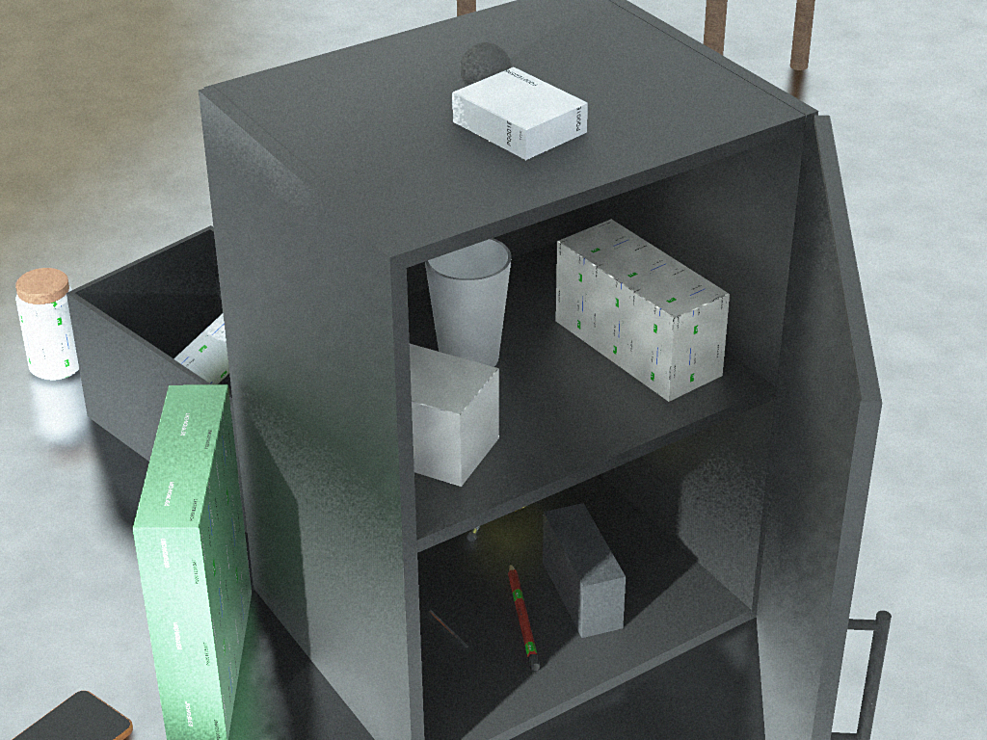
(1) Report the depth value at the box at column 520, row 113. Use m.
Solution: about 1.40 metres
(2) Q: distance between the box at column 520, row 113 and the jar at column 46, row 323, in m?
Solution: about 0.87 metres
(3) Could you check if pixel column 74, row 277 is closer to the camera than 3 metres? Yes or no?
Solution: yes
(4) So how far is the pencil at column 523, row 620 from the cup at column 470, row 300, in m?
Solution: about 0.36 metres
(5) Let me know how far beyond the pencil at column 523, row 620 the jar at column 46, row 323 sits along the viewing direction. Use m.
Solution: about 0.31 metres
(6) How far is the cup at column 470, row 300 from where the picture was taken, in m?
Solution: about 1.57 metres
